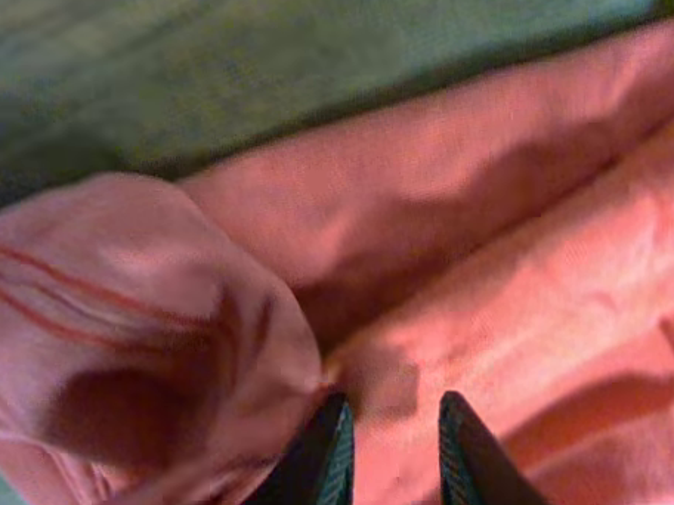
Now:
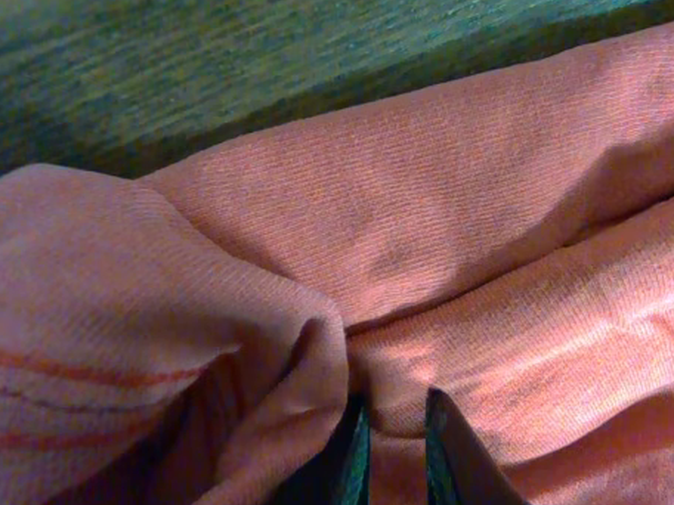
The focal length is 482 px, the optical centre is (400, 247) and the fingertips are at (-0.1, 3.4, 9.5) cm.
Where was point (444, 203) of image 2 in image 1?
[393, 193]
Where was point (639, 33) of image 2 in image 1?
[537, 63]
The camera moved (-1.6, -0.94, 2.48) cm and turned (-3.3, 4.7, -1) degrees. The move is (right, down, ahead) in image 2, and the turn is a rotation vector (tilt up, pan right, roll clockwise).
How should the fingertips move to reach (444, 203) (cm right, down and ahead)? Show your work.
Same point in image 1: (393, 193)
Lens distortion: small
Without the rotation = (393, 193) rotated by (3.3, -4.7, 1) degrees = (354, 164)
Disparity in x = 354 - 444 = -90 px
Pixels from centre = 354 - 400 = -46 px
Depth = (focal length × move right - pixels from centre × move ahead) / disparity = (482 × (-1.6) - (-46) × 2.48) / (-90) = (-771.2 - (-114.08)) / (-90) = -657.12 / (-90) = 7.3 cm
Right of the camera = (x - centre x) × depth / focal length = (444 - 400) × 7.3 / 482 = 0.7 cm
Down from the camera = (y - centre y) × depth / focal length = (203 - 247) × 7.3 / 482 = -0.7 cm
Offset = (right, down, depth) - fingertips = (0.7, -0.7, 7.3) - (-0.1, 3.4, 9.5) = (0.8, -4.1, -2.2) cm
Would closing now pinch that exact spot? no
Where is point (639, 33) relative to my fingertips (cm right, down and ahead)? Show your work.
Same point in image 1: (537, 63)
Lens distortion: small
Without the rotation = (537, 63) rotated by (3.3, -4.7, 1) degrees = (501, 37)
Disparity in x = 501 - 639 = -138 px
Pixels from centre = 501 - 400 = 101 px
Depth = (focal length × move right - pixels from centre × move ahead) / disparity = (482 × (-1.6) - 101 × 2.48) / (-138) = (-771.2 - 250.48) / (-138) = -1021.68 / (-138) = 7.4 cm
Right of the camera = (x - centre x) × depth / focal length = (639 - 400) × 7.4 / 482 = 3.7 cm
Down from the camera = (y - centre y) × depth / focal length = (33 - 247) × 7.4 / 482 = -3.3 cm
Offset = (right, down, depth) - fingertips = (3.7, -3.3, 7.4) - (-0.1, 3.4, 9.5) = (3.8, -6.7, -2.1) cm
Would closing now pinch that exact spot? no
